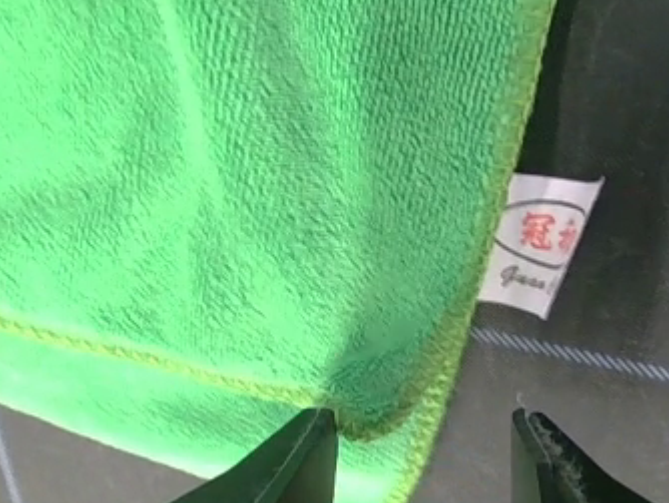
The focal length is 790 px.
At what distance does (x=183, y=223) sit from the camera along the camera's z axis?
15.9 centimetres

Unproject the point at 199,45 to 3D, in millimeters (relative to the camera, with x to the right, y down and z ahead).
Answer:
(-22, -34, 139)

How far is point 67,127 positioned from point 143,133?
0.02m

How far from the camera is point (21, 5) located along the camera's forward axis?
0.15 metres

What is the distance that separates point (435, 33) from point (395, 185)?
0.087 ft

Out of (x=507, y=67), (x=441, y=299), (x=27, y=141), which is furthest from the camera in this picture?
(x=27, y=141)

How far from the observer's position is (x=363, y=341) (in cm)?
15.5

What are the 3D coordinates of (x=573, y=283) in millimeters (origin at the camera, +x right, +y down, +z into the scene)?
(45, 6, 143)

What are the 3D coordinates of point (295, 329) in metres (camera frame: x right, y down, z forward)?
(-0.008, 0.016, 0.159)

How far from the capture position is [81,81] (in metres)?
0.16

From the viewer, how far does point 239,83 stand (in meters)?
0.14

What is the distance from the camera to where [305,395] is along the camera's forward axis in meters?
0.17

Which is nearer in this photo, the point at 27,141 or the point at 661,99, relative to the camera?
the point at 661,99

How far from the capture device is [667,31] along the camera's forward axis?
120mm

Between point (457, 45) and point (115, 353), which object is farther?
point (115, 353)

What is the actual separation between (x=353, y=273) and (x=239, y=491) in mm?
60

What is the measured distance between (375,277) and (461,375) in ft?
0.10

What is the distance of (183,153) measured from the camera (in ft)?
0.50

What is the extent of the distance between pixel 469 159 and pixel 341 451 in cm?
7.4

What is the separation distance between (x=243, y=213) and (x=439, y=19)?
5.1cm

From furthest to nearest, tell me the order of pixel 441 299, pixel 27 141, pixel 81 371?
1. pixel 81 371
2. pixel 27 141
3. pixel 441 299

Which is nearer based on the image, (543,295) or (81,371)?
(543,295)

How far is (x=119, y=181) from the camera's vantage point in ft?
0.53
